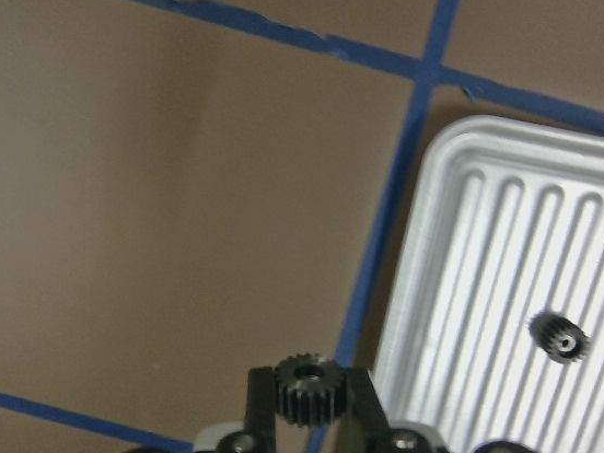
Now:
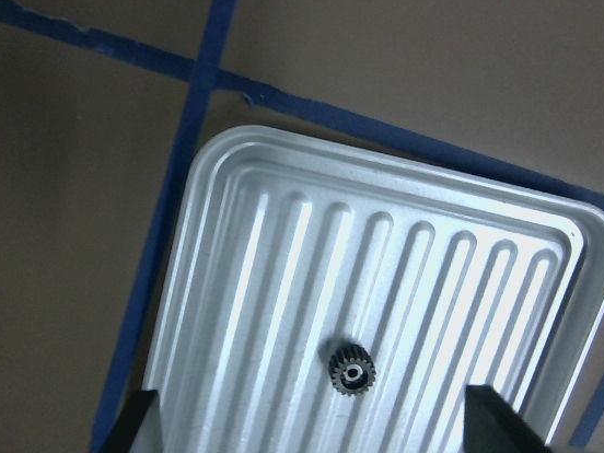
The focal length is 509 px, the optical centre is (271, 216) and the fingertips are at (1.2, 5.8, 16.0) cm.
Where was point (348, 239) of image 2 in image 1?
[560, 219]
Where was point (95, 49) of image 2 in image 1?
[331, 53]
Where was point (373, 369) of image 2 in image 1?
[585, 341]
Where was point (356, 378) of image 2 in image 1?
[570, 348]
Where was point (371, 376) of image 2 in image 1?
[583, 348]
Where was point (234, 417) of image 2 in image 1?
[450, 384]
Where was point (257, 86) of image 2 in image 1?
[476, 81]
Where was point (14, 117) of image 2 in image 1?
[259, 119]
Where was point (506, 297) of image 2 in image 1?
out of view
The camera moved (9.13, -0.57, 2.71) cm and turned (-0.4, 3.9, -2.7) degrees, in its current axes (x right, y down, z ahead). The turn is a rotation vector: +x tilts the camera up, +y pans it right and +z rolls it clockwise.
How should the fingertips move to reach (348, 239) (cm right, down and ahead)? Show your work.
Same point in image 1: (560, 219)
Lens distortion: small
Without the rotation = (560, 219) rotated by (0.4, -3.9, 2.7) degrees = (515, 228)
Parallax in x = 515 - 348 = 167 px
Pixels from centre = 515 - 271 = 244 px
Depth = (focal length * move right - pixels from centre * move ahead) / parallax = (509 * 9.13 - 244 * 2.71) / 167 = (4647.17 - 661.24) / 167 = 3985.93 / 167 = 23.9 cm
Right of the camera = (x - centre x) * depth / focal length = (348 - 271) * 23.9 / 509 = 3.6 cm
Down from the camera = (y - centre y) * depth / focal length = (239 - 216) * 23.9 / 509 = 1.1 cm
Offset = (right, down, depth) - fingertips = (3.6, 1.1, 23.9) - (1.2, 5.8, 16.0) = (2.4, -4.7, 7.9) cm
Would closing now pinch that exact spot? no
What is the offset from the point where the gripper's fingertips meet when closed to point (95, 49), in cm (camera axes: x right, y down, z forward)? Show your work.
Same point in image 1: (331, 53)
Lens distortion: small
Without the rotation = (331, 53) rotated by (0.4, -3.9, 2.7) degrees = (304, 52)
Parallax in x = 304 - 95 = 209 px
Pixels from centre = 304 - 271 = 33 px
Depth = (focal length * move right - pixels from centre * move ahead) / parallax = (509 * 9.13 - 33 * 2.71) / 209 = (4647.17 - 89.43) / 209 = 4557.74 / 209 = 21.8 cm
Right of the camera = (x - centre x) * depth / focal length = (95 - 271) * 21.8 / 509 = -7.5 cm
Down from the camera = (y - centre y) * depth / focal length = (49 - 216) * 21.8 / 509 = -7.2 cm
Offset = (right, down, depth) - fingertips = (-7.5, -7.2, 21.8) - (1.2, 5.8, 16.0) = (-8.7, -13.0, 5.8) cm
Would closing now pinch that exact spot? no
